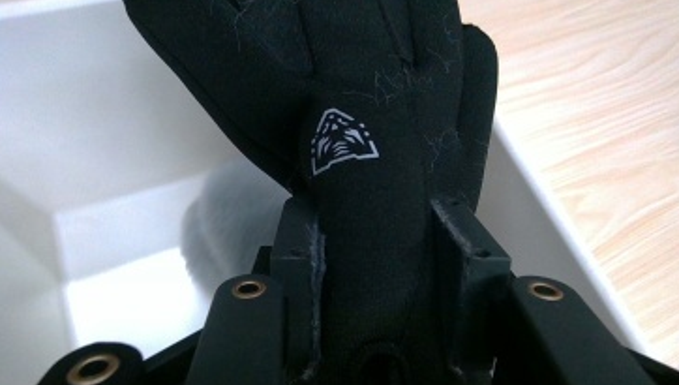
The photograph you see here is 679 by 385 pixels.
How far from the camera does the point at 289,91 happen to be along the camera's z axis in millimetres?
110

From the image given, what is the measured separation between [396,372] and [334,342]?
1.4cm

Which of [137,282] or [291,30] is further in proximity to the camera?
[137,282]

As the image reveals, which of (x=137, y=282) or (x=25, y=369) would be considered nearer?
(x=25, y=369)

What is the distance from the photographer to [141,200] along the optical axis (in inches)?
10.67

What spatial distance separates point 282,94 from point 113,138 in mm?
168

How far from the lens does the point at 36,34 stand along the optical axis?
172 mm

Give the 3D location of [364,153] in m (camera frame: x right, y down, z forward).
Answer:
(0.006, -0.009, 0.093)

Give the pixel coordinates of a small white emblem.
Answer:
(342, 141)

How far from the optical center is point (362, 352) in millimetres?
81

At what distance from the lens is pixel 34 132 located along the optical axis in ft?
0.691

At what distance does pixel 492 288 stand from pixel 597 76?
0.390 metres

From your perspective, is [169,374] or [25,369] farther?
[25,369]

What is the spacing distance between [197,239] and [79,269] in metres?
0.073

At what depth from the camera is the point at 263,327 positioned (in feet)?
0.204

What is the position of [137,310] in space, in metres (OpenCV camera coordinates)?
(-0.122, 0.072, 0.243)

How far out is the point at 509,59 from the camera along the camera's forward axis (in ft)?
1.229

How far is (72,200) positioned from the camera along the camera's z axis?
25.7cm
